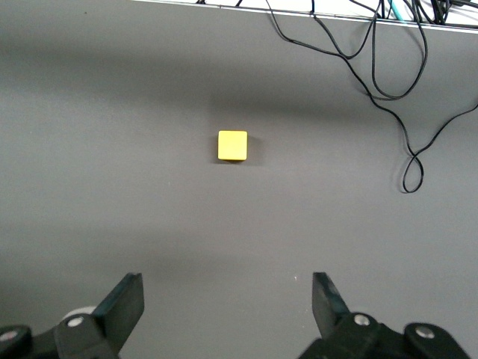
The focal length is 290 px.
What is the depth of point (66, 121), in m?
0.556
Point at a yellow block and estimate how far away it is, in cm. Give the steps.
Location: (231, 141)
Edge pixels: (232, 131), (232, 160)
Span in pixels = 160 - 131 = 29 px
Physical span: about 5.2 cm
Depth = focal length * physical span / span in pixels = 290 * 5.2 / 29 = 52.0 cm
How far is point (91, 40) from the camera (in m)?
0.549
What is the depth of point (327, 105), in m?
0.553
